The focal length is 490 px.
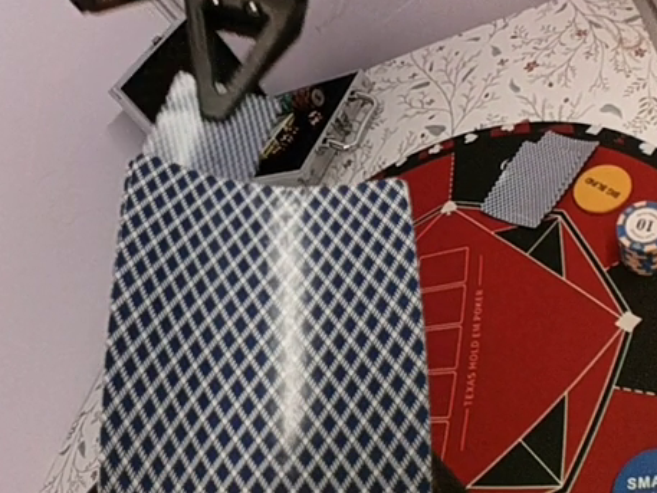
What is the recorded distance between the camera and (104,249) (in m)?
0.660

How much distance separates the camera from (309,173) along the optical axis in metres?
0.601

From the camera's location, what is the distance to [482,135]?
1.550 feet

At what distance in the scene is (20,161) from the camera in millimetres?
567

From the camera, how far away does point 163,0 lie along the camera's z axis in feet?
2.523

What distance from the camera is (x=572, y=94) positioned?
16.95 inches

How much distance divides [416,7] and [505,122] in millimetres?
328

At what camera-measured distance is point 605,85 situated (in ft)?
1.337

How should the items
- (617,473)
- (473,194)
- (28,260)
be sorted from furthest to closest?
(28,260), (473,194), (617,473)

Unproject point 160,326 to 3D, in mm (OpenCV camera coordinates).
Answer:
(-29, 14, 81)

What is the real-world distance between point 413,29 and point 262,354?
2.453 feet

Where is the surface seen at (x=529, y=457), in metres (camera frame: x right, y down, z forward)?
(0.123, 0.127, 0.262)

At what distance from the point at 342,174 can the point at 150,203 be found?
1.647 feet

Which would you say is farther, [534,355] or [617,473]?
[534,355]

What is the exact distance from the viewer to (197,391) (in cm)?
7.8

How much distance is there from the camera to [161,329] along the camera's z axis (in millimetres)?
81

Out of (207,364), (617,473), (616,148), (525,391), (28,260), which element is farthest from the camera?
(28,260)

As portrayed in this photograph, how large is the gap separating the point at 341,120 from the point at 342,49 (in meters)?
0.236

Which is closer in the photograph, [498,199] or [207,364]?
[207,364]

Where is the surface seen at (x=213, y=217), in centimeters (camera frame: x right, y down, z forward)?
(-2.3, -0.6, 9.4)

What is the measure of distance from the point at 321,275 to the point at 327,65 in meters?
0.803

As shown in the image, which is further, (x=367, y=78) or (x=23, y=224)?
(x=367, y=78)

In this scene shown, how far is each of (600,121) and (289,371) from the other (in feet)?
1.374
